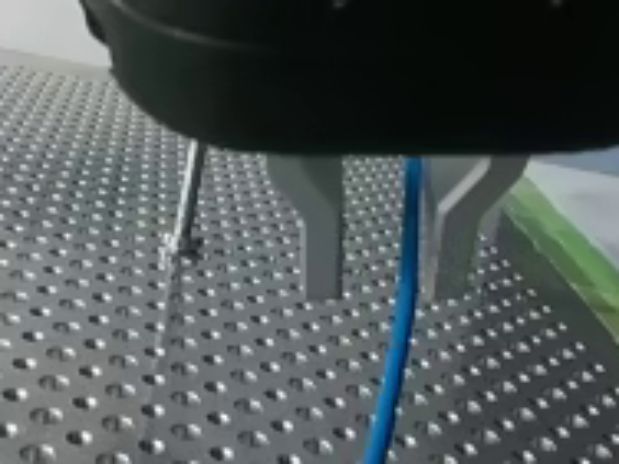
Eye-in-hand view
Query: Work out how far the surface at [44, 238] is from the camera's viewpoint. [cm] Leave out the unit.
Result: 41.5
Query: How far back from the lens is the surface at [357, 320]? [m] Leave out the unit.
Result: 0.400
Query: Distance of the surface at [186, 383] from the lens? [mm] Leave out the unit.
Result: 319
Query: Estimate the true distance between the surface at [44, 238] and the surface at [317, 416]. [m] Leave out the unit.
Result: 0.158
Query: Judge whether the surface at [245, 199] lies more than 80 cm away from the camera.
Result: no
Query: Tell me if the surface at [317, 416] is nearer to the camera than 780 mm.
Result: yes
